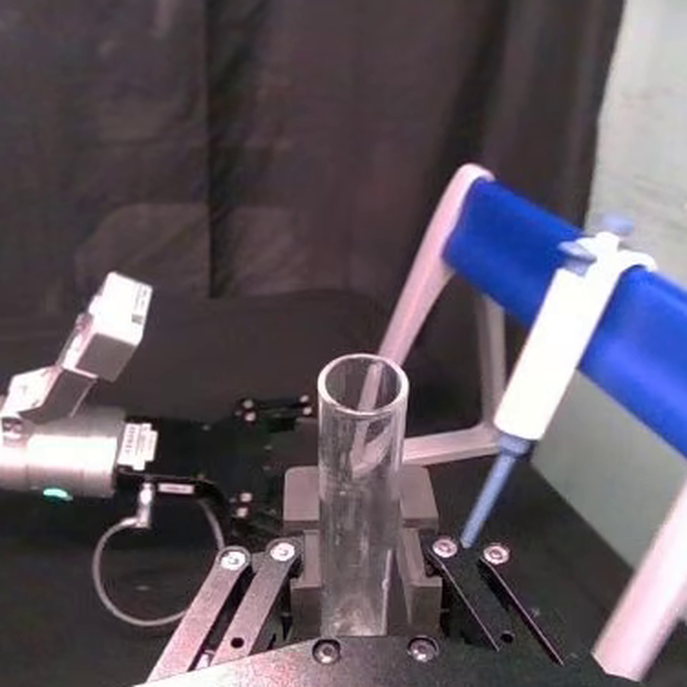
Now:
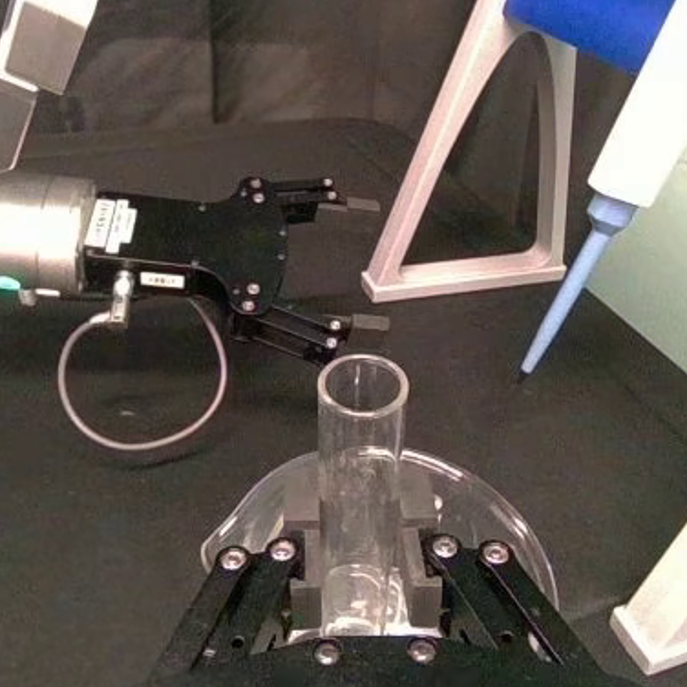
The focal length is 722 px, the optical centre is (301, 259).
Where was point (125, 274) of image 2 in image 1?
[147, 486]
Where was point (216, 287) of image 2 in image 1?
[217, 494]
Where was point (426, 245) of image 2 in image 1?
hidden
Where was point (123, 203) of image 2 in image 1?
[146, 426]
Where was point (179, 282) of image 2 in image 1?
[189, 489]
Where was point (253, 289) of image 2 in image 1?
[245, 497]
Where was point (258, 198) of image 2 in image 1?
[250, 416]
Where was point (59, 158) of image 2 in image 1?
hidden
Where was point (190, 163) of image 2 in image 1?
[192, 340]
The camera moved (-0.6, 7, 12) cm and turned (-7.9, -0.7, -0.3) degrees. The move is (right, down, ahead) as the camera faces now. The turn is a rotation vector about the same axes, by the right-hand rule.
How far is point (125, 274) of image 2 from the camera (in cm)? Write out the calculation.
Match in image 1: (147, 486)
Lens distortion: small
With the camera's turn undone = (147, 486) rotated by (7.9, 0.7, 0.3) degrees = (160, 379)
Shift in y = 379 - 274 = 105 px
Pixels from centre = 379 - 259 = 120 px
Depth = (focal length · move down - pixels from centre · move ahead) / shift = (722 · 7 - 120 · 12) / 105 = (5054 - 1440) / 105 = 3614 / 105 = 34.4 cm
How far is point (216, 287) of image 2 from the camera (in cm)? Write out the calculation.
Match in image 1: (217, 494)
Lens distortion: small
With the camera's turn undone = (217, 494) rotated by (7.9, 0.7, 0.3) degrees = (228, 387)
Shift in y = 387 - 287 = 100 px
Pixels from centre = 387 - 259 = 128 px
Depth = (focal length · move down - pixels from centre · move ahead) / shift = (722 · 7 - 128 · 12) / 100 = (5054 - 1536) / 100 = 3518 / 100 = 35.2 cm
